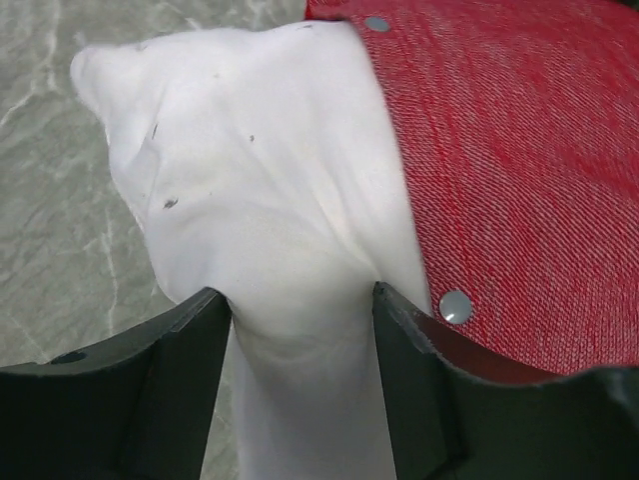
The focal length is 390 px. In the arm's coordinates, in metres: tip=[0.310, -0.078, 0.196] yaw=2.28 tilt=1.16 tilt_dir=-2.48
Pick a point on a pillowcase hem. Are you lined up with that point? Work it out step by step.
Pillowcase hem: pixel (300, 190)
Spot straight below the gripper: (302, 289)
Offset right in the picture ~ -0.002 m
Offset up in the picture ~ 0.035 m
Picture right, in the arm's axes = (cos(yaw), sin(yaw)) = (cos(2.28), sin(2.28)) = (-0.651, 0.759)
Picture up, in the arm's axes = (-sin(yaw), cos(yaw)) = (-0.759, -0.651)
Move = offset right * picture right + offset up * picture up = -0.002 * (-0.651, 0.759) + 0.035 * (-0.759, -0.651) = (-0.025, -0.024) m
Goal = tip + move = (0.310, -0.078) + (-0.025, -0.024) = (0.285, -0.102) m
Length of the move = sqrt((-0.025)**2 + (-0.024)**2) = 0.035 m
Lined up (within 0.02 m)? 0.035 >= 0.02, so no
